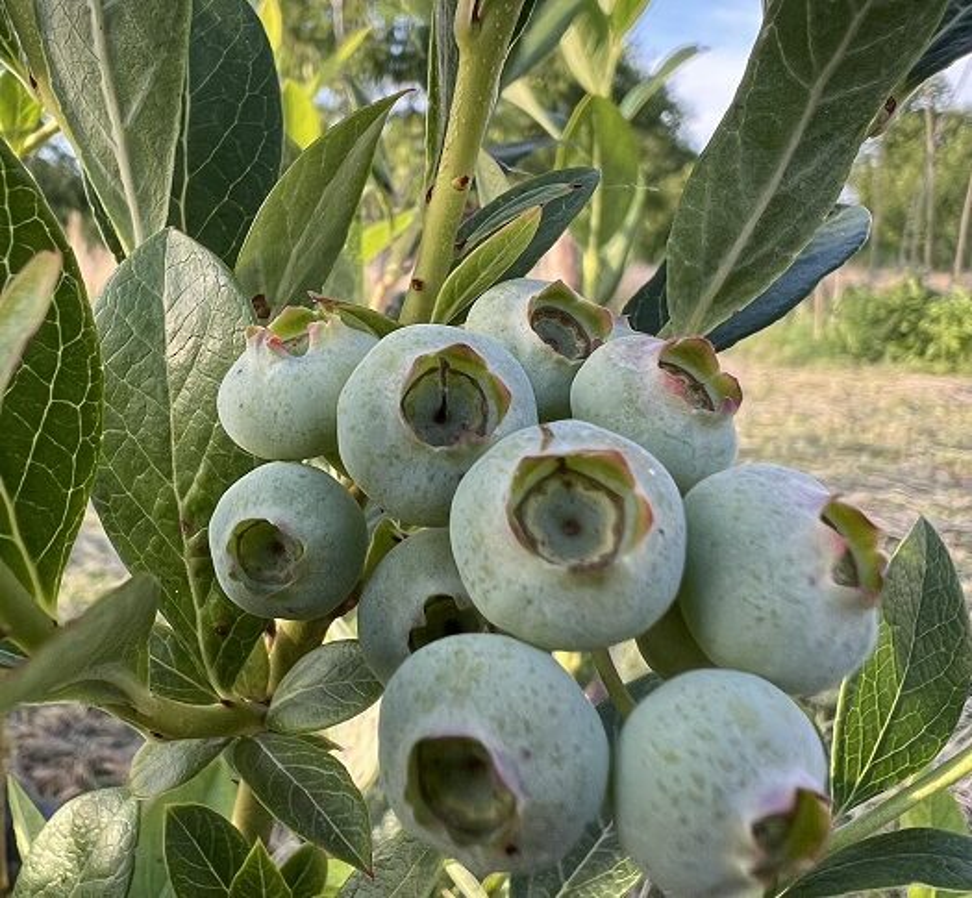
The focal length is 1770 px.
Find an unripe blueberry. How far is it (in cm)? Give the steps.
Location: (491, 752)
Edge pixels: (415, 654), (567, 850)
Size in the image = sqrt((567 - 415)^2 + (850 - 654)^2) = 248 px
Real size ≈ 1.5 cm
Depth = focal length * real size / size in the image = 1770 * 1.5 / 248 = 10.7 cm
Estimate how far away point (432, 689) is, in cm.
10.9
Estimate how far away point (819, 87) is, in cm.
15.5
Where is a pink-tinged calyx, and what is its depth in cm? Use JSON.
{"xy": [578, 508], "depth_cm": 11.4}
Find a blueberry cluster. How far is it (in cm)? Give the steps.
Location: (548, 563)
Edge pixels: (254, 330), (826, 802)
Size in the image = sqrt((826 - 254)^2 + (802 - 330)^2) = 742 px
Real size ≈ 4.8 cm
Depth = focal length * real size / size in the image = 1770 * 4.8 / 742 = 11.5 cm
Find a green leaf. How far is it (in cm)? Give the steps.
Location: (173, 434)
Edge pixels: (158, 234), (213, 678)
Size in the image = sqrt((213 - 158)^2 + (678 - 234)^2) = 447 px
Real size ≈ 3.9 cm
Depth = focal length * real size / size in the image = 1770 * 3.9 / 447 = 15.4 cm
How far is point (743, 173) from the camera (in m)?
0.163
